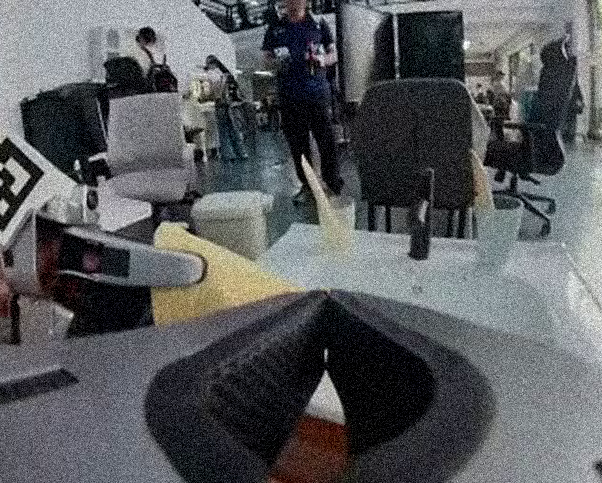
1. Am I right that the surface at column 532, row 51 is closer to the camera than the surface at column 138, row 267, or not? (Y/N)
N
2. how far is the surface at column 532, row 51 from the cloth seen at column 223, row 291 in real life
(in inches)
Somewhere around 272.9 in.
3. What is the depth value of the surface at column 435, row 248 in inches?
Approximately 21.5 in.
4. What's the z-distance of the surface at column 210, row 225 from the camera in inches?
Looks like 42.8 in.
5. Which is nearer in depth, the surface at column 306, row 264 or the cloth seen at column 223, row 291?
The nearer one is the cloth seen at column 223, row 291.
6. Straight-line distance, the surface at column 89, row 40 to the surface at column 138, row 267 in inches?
They're about 149.8 in apart.
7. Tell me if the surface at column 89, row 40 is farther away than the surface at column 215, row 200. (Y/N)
Y
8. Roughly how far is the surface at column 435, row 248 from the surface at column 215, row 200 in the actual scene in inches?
Around 33.6 in.
